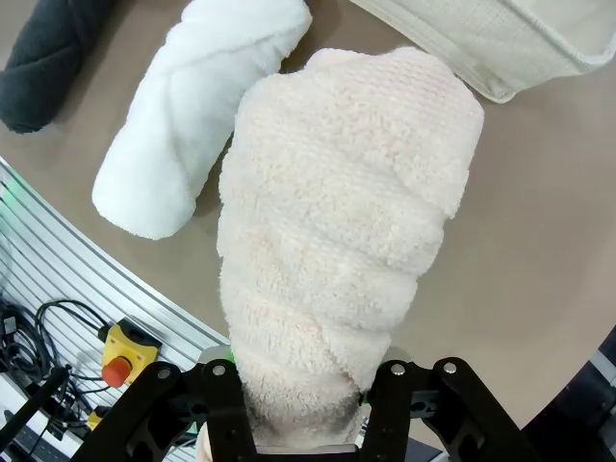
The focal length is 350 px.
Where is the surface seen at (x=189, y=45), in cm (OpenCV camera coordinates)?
(-7.5, -12.0, 18.6)

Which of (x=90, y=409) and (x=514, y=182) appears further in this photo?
(x=90, y=409)

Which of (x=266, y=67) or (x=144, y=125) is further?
(x=266, y=67)

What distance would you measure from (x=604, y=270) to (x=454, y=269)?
0.195 metres

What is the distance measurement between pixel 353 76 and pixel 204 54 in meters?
0.156

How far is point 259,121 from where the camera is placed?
0.081 metres

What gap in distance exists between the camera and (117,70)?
0.266 m

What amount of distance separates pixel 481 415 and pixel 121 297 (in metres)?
0.525

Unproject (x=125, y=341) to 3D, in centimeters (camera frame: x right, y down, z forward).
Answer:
(-27.7, 15.5, 46.4)

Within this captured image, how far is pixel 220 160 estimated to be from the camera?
28.1 centimetres

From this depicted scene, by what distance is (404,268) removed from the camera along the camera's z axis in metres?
0.088

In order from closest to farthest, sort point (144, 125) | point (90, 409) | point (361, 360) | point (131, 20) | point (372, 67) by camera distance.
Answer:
point (372, 67) → point (361, 360) → point (144, 125) → point (131, 20) → point (90, 409)

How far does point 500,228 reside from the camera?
11.12 inches

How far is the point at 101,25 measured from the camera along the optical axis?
0.232 meters

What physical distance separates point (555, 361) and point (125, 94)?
532 mm

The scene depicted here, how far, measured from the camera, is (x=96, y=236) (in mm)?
309

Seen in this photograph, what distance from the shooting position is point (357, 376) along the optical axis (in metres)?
0.098

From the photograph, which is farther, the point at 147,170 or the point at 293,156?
the point at 147,170

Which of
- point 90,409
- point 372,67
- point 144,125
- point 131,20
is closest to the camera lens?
point 372,67

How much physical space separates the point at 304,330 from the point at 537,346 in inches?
13.68

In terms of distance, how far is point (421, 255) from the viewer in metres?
0.088

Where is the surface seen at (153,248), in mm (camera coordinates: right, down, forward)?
(-147, 10, 308)

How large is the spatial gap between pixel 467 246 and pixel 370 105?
252 millimetres
